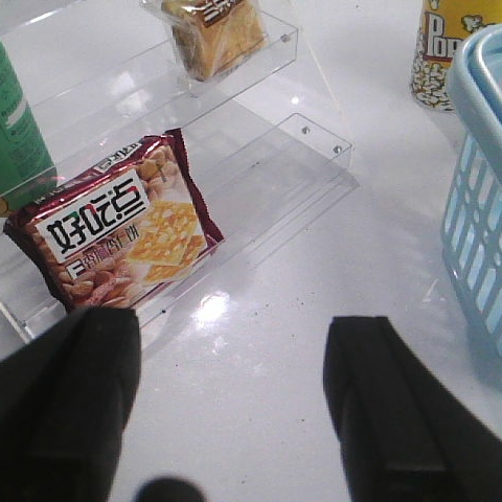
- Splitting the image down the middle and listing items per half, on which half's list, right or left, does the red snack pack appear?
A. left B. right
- A. left
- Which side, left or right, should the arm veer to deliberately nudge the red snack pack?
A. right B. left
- B. left
